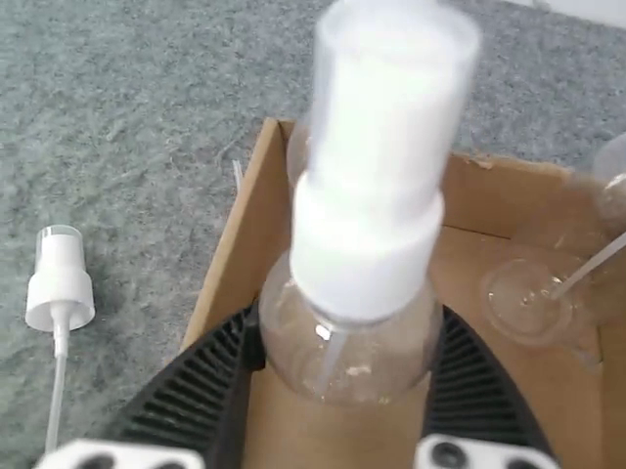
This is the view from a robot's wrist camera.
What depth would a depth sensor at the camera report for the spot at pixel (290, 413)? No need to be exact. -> approx. 19 centimetres
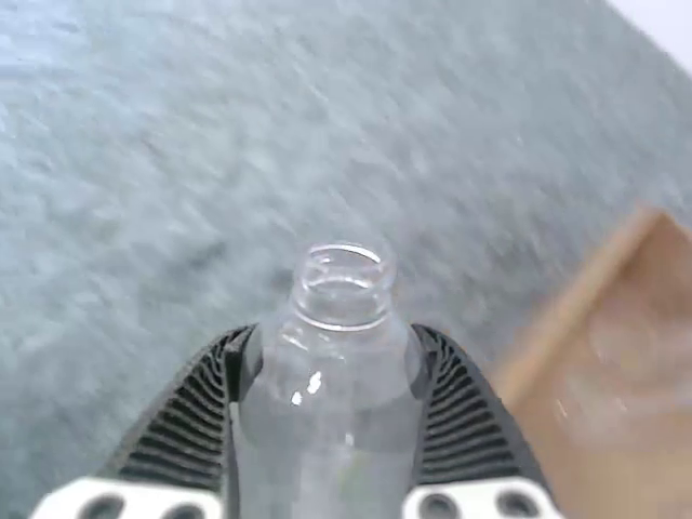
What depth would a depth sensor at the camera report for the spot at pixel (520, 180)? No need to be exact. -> approx. 33 centimetres
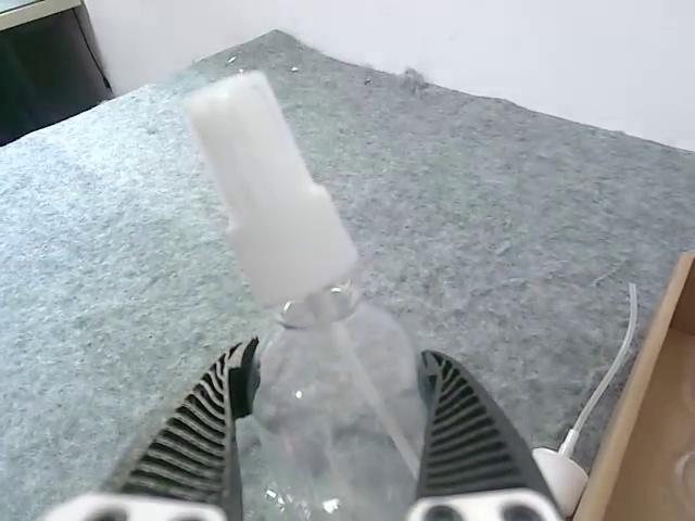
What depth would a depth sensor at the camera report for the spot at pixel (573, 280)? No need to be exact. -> approx. 34 centimetres
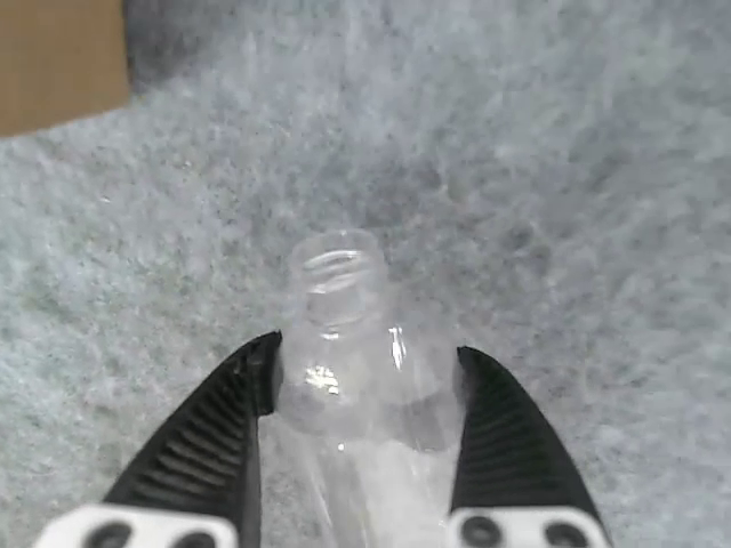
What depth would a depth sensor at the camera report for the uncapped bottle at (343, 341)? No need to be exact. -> approx. 14 centimetres
